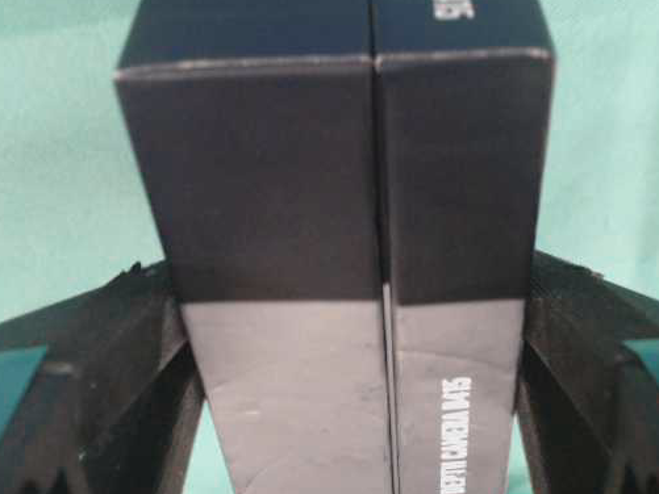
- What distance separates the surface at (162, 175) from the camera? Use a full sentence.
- Measured from the camera, the surface at (162, 175) is 10.8 centimetres away.
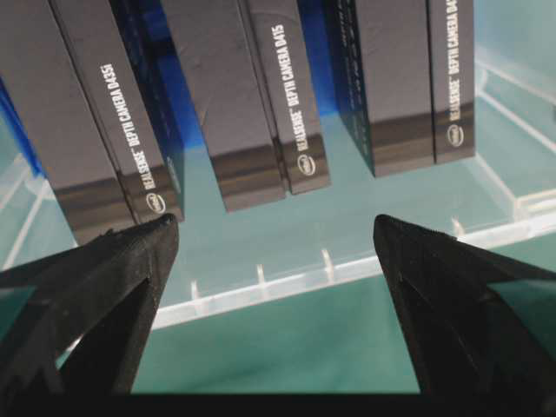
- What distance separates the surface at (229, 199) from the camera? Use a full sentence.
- Measured from the camera, the surface at (229, 199) is 27.0 centimetres away.
